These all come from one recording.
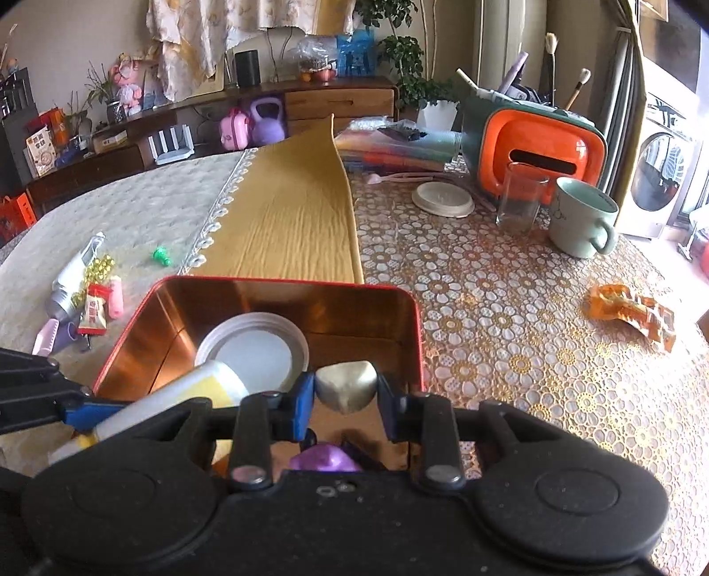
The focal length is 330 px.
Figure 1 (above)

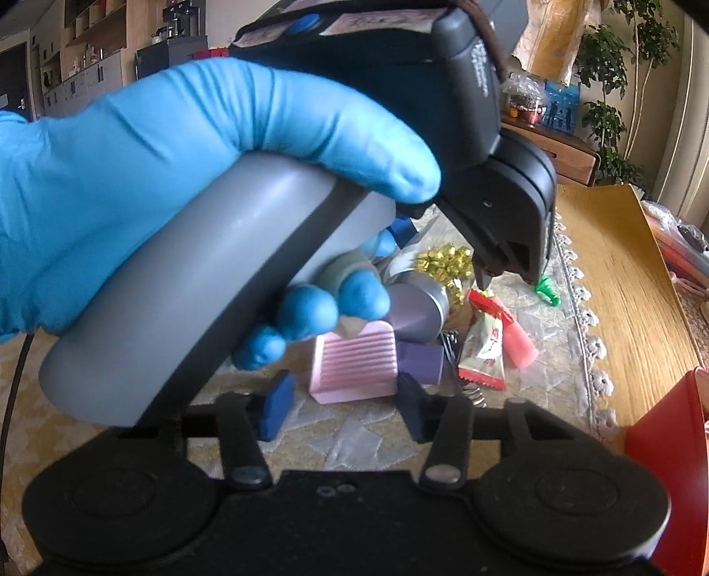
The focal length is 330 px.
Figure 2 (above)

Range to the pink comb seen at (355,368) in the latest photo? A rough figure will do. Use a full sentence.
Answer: Along the camera's viewing axis, the pink comb seen at (355,368) in the latest photo is 5 in out.
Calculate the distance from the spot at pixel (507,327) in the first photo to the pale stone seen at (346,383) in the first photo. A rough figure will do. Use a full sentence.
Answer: The vector from the spot at pixel (507,327) in the first photo to the pale stone seen at (346,383) in the first photo has a length of 8 in.
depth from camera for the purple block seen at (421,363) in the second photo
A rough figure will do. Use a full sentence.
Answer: The picture puts the purple block seen at (421,363) in the second photo at a depth of 7 in.
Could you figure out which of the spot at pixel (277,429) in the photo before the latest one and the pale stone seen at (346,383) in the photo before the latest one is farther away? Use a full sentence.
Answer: Comparing the spot at pixel (277,429) in the photo before the latest one with the pale stone seen at (346,383) in the photo before the latest one, the object at greater depth is the pale stone seen at (346,383) in the photo before the latest one.
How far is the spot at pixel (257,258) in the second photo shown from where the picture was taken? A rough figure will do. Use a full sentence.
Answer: The spot at pixel (257,258) in the second photo shown sits 3 in from the camera.
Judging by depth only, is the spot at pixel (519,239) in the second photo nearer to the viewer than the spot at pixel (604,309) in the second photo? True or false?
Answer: true
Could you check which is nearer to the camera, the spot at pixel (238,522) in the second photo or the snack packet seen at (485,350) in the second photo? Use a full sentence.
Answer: In the depth comparison of the spot at pixel (238,522) in the second photo and the snack packet seen at (485,350) in the second photo, the closer one is the spot at pixel (238,522) in the second photo.
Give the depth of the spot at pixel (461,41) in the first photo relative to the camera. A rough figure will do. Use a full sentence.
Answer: The picture puts the spot at pixel (461,41) in the first photo at a depth of 47 in.
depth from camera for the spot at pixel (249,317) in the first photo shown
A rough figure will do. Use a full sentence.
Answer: The distance between the lens and the spot at pixel (249,317) in the first photo shown is 9 in.
